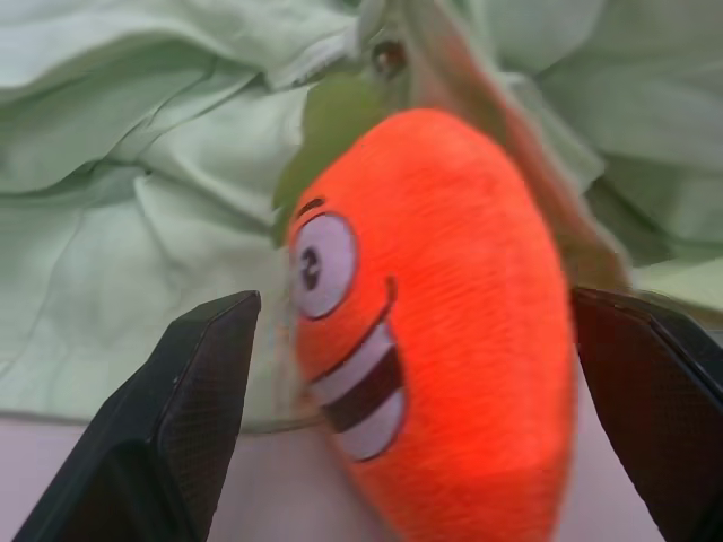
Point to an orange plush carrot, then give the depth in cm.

[440, 329], 7.5 cm

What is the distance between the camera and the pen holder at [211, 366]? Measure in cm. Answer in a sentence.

I don't see any pen holder in this image.

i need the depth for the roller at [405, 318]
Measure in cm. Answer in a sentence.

I don't see a roller.

